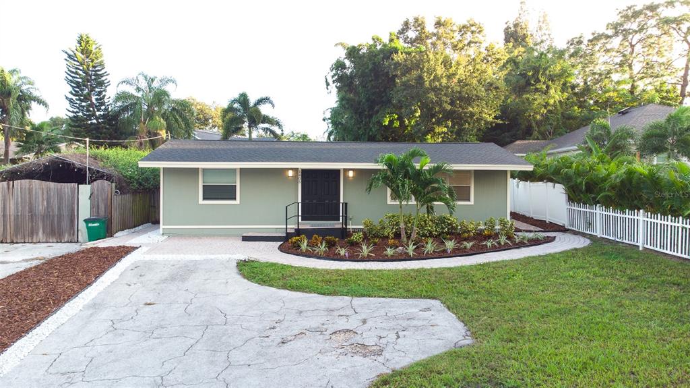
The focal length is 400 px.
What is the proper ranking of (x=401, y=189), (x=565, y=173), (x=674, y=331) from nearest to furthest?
1. (x=674, y=331)
2. (x=401, y=189)
3. (x=565, y=173)

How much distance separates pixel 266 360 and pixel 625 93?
103 ft

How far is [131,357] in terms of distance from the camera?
427 cm

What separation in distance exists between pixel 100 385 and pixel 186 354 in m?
0.84

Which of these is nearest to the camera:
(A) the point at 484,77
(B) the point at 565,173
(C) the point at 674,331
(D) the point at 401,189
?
(C) the point at 674,331

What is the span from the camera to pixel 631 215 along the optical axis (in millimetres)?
9281

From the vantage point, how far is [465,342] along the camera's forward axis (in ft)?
14.7

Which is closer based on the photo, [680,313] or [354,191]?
[680,313]

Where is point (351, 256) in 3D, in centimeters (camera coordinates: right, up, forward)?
(15, -143, 928)

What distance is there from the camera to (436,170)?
32.1 feet

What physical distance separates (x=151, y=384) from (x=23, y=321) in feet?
9.81

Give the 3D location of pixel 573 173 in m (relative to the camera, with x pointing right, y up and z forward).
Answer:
(6.54, 0.60, 11.51)

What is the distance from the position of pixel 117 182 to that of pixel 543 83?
2536 cm

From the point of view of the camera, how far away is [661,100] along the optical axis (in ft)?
89.2

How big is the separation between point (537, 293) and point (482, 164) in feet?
20.6

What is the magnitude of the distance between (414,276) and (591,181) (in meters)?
6.74

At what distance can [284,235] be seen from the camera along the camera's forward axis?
11945mm

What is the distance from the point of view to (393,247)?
9.84m

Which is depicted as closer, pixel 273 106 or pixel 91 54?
pixel 273 106

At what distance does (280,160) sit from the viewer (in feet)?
38.7

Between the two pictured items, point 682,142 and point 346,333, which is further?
point 682,142

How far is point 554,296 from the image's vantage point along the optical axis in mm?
5949

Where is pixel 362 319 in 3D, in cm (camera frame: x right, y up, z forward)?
(23, -165, 531)
